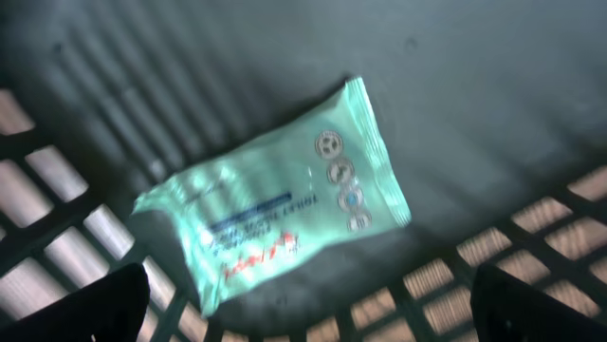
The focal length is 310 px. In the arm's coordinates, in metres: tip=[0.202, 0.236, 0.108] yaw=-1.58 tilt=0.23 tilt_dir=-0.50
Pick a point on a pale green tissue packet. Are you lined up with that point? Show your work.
Pale green tissue packet: at (300, 194)
Where the gripper would land: (289, 203)
Error right in the image ≈ 0.005 m
Error up in the image ≈ 0.005 m
Image right, in the arm's axes = (cos(yaw), sin(yaw)) = (cos(-1.58), sin(-1.58)) = (-0.009, -1.000)
Image up, in the arm's axes = (-sin(yaw), cos(yaw)) = (1.000, -0.009)
Move = error right × image right + error up × image up = 0.005 × (-0.009, -1.000) + 0.005 × (1.000, -0.009) = (0.005, -0.005) m
New position = tip + move = (0.202, 0.236) + (0.005, -0.005) = (0.207, 0.231) m
Distance to move = √(0.005² + (-0.005)²) = 0.007 m
Lined up (within 0.02 m)? 0.007 < 0.02, so yes
